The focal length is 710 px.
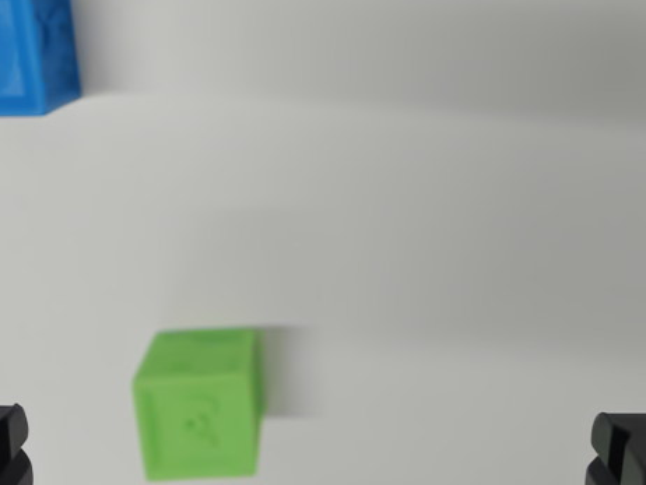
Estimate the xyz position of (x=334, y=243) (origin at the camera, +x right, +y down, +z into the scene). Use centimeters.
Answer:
(0.6, 0.1, 36.4)

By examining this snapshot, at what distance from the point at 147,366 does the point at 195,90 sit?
0.135 m

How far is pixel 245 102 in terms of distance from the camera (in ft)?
1.119

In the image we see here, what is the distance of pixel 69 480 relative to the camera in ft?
1.333

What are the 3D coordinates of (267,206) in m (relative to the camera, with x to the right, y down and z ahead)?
(-0.028, -0.018, 0.357)

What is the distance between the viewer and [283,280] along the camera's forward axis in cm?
37.0

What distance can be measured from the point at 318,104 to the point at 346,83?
0.017m

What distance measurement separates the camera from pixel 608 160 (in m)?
0.352

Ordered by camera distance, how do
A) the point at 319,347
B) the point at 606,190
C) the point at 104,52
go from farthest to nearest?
1. the point at 319,347
2. the point at 606,190
3. the point at 104,52

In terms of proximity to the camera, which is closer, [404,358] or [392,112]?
[392,112]

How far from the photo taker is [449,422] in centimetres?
39.8

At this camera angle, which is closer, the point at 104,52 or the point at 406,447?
the point at 104,52

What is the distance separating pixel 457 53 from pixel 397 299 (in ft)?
0.420

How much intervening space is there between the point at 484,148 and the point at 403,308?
9.3cm

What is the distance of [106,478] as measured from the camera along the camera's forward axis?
40.6cm

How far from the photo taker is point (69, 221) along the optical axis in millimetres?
358

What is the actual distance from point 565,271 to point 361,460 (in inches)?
6.11

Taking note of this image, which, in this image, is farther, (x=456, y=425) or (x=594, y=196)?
(x=456, y=425)

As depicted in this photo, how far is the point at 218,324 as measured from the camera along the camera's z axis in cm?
37.7

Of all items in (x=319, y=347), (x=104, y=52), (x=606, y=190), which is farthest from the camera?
(x=319, y=347)

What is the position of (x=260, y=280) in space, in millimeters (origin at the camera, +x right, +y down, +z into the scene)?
(-33, 20, 370)

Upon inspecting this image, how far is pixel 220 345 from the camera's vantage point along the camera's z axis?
0.363 metres

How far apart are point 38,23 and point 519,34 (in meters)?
0.212
